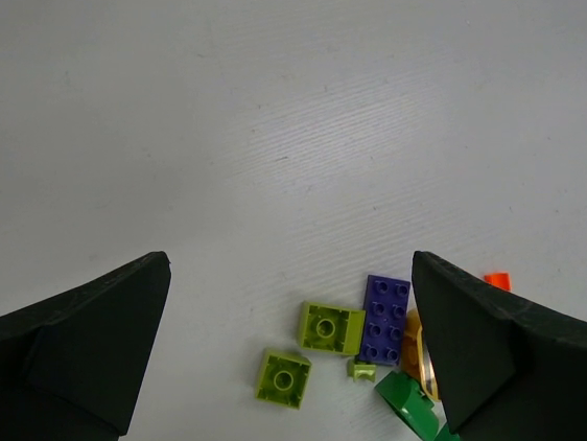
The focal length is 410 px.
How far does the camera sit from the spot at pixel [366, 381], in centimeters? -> Its depth is about 30.7 cm.
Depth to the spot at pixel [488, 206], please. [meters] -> 0.334 m or so.
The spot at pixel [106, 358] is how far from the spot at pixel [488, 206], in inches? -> My estimate is 12.4 in.
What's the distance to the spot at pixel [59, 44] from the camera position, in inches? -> That's 11.5 in.
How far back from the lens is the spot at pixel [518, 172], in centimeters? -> About 34.1 cm.
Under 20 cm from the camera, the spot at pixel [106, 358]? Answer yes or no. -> yes
